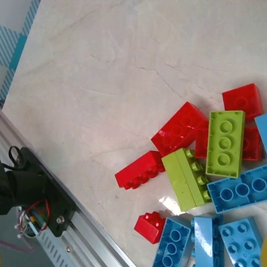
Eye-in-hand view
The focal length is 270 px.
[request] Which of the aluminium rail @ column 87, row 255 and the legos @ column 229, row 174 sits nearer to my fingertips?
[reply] Of the aluminium rail @ column 87, row 255 and the legos @ column 229, row 174, the fingers are closer to the legos.
